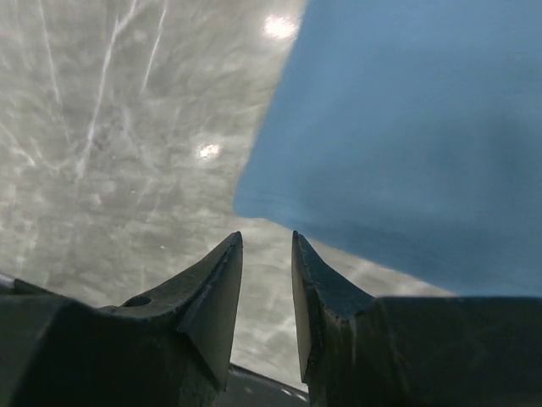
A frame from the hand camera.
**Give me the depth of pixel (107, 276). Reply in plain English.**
0.265 m from the camera.

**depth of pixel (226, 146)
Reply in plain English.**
That's 0.199 m.

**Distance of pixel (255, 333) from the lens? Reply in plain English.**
Its depth is about 0.235 m.

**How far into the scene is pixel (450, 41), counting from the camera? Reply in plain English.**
Roughly 0.150 m from the viewpoint.

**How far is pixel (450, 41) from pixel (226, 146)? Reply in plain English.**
I get 0.126 m.

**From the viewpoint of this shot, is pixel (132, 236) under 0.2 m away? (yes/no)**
No.

